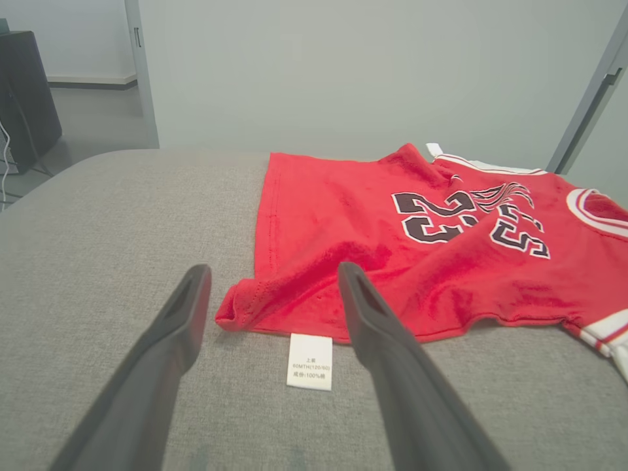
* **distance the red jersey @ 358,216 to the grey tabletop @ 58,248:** 27.0 cm
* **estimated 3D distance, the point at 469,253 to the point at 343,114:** 52.9 cm
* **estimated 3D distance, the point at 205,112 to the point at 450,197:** 55.2 cm
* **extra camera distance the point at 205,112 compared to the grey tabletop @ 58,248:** 42.9 cm
